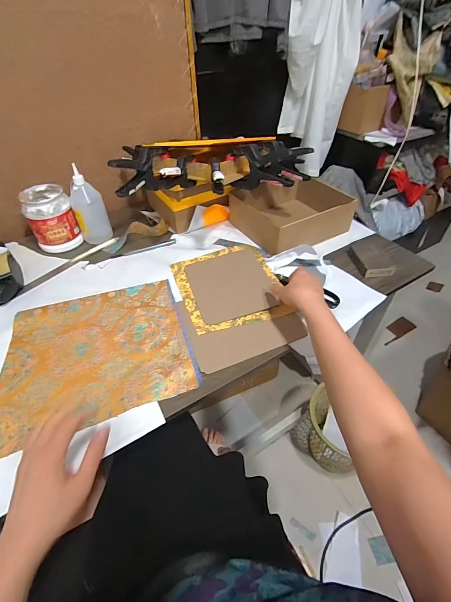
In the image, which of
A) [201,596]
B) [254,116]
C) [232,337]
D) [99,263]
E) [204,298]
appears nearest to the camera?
[201,596]

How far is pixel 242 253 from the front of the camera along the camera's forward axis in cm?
75.2

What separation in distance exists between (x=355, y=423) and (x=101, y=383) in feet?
1.331

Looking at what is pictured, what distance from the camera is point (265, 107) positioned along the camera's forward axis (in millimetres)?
1091

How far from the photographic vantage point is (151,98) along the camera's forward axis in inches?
33.49

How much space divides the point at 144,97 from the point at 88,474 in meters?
0.914

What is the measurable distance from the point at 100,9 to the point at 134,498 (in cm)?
100.2

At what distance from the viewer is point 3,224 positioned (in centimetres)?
81.2

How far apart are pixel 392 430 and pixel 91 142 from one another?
3.123 feet

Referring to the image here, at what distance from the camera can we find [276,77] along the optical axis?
1.025 meters

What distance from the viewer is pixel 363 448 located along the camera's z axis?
1.163 ft

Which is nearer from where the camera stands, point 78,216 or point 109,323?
point 109,323

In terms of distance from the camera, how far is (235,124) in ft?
3.495

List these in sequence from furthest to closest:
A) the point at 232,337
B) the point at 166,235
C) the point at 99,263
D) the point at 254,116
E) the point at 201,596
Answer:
the point at 254,116 → the point at 166,235 → the point at 99,263 → the point at 232,337 → the point at 201,596

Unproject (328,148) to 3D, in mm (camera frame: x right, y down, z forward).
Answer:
(423, -622, 1242)

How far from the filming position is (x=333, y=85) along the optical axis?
3.504 ft

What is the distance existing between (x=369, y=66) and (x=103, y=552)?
4.865 ft

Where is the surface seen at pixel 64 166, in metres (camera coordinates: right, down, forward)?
(-0.443, -0.369, 0.831)

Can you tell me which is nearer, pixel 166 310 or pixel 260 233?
pixel 166 310

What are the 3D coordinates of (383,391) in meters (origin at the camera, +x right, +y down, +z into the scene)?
(0.201, 0.115, 0.385)

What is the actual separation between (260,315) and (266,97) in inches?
34.03

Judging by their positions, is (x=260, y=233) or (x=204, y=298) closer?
(x=204, y=298)

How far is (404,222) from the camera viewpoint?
1481 mm
